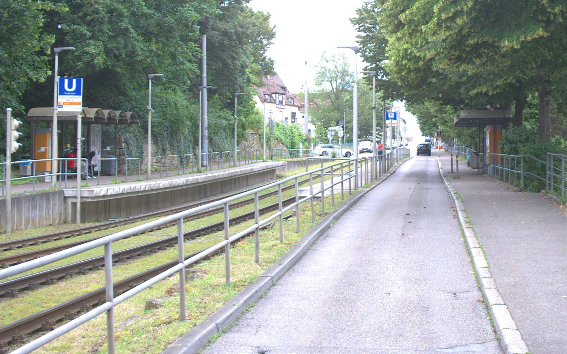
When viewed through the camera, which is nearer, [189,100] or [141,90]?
[141,90]

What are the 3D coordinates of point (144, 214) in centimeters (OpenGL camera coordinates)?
(-491, -145, -3632)

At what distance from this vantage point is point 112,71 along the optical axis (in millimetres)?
39259

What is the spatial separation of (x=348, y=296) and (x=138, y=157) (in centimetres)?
3539

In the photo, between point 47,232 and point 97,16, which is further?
point 97,16

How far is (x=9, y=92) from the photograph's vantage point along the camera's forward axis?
3475cm

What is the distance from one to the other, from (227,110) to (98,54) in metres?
26.8

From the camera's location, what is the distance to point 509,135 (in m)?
40.8

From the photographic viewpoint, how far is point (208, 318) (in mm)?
9061

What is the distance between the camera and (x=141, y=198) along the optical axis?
3390 centimetres

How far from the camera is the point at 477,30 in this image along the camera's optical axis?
19884 mm

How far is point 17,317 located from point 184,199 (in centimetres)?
2990

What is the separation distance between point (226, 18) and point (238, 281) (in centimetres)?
4140

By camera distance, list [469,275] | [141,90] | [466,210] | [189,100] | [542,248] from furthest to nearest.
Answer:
[189,100]
[141,90]
[466,210]
[542,248]
[469,275]

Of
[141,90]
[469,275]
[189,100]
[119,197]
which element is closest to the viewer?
[469,275]

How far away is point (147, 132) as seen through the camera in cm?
4758

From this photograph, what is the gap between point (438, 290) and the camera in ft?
36.5

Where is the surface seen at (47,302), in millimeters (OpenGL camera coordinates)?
(-3105, -1712, -13450)

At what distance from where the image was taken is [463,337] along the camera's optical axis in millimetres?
8633

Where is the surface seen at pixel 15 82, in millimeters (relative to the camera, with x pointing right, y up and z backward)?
(-9047, 3081, -34377)

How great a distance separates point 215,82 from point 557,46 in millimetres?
38739

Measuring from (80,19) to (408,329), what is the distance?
108 feet
